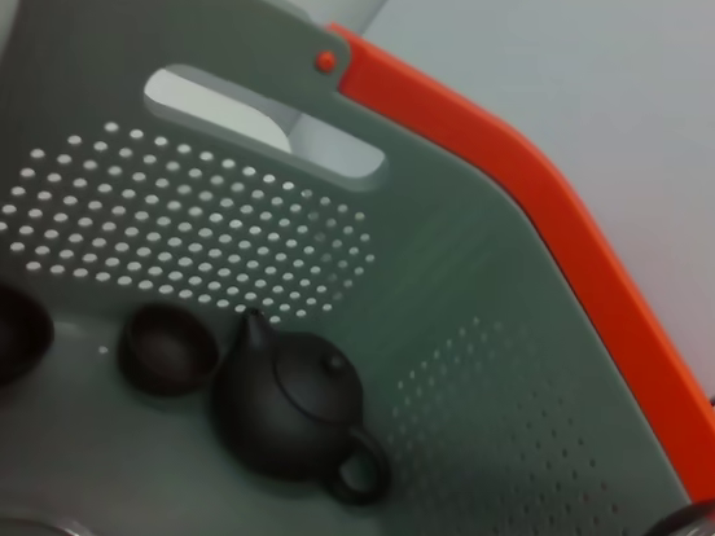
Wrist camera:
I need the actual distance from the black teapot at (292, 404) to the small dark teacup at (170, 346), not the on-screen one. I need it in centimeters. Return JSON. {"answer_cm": 6.9}
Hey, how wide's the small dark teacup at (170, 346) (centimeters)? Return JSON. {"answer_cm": 4.6}
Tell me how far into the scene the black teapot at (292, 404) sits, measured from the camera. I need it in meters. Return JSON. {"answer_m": 0.363}
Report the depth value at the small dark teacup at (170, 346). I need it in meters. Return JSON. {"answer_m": 0.381}
